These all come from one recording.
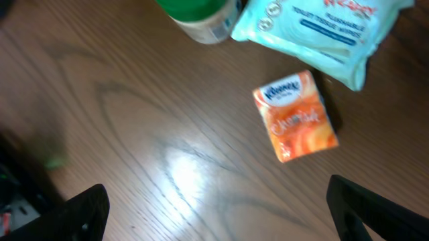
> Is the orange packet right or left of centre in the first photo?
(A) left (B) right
B
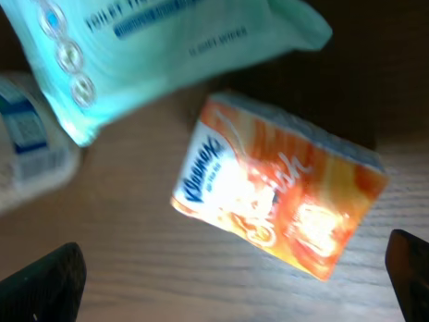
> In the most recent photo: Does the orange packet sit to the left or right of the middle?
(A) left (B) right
B
